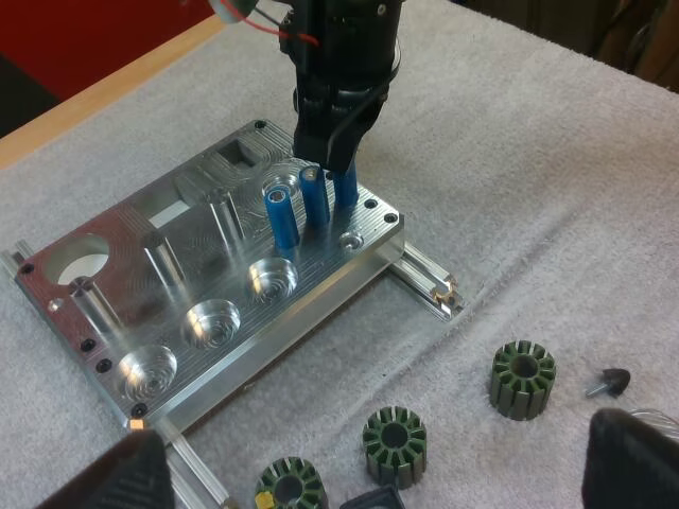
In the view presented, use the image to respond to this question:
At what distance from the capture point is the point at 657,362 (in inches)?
17.83

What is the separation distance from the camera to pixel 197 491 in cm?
40.2

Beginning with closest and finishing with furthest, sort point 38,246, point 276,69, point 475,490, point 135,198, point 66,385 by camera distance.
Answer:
1. point 475,490
2. point 66,385
3. point 135,198
4. point 38,246
5. point 276,69

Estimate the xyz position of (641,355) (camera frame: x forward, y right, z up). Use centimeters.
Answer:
(45.7, 20.3, -6.3)

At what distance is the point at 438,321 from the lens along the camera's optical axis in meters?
0.49

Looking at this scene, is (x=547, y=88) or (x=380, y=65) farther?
(x=547, y=88)

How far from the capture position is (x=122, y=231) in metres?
0.49

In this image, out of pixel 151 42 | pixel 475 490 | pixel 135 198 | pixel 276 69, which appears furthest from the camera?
pixel 151 42

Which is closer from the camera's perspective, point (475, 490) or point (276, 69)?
point (475, 490)

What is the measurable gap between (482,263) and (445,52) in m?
0.29

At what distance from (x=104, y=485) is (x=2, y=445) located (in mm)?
446

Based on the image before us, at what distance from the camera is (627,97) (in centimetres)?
62.5

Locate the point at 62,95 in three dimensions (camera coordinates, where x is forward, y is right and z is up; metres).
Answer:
(1.023, -0.456, 0.268)

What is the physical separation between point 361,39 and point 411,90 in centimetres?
31.3

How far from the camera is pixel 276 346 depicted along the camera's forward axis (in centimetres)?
45.2

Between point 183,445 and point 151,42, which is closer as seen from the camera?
point 183,445

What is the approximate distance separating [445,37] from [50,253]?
0.46 meters

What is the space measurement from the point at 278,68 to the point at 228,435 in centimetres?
42.0

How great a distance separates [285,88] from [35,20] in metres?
0.49

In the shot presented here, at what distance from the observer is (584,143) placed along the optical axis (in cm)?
59.1

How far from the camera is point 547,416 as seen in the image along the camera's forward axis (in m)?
0.43

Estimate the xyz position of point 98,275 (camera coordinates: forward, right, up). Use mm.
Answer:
(472, -185, -6)

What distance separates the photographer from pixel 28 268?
0.48 metres
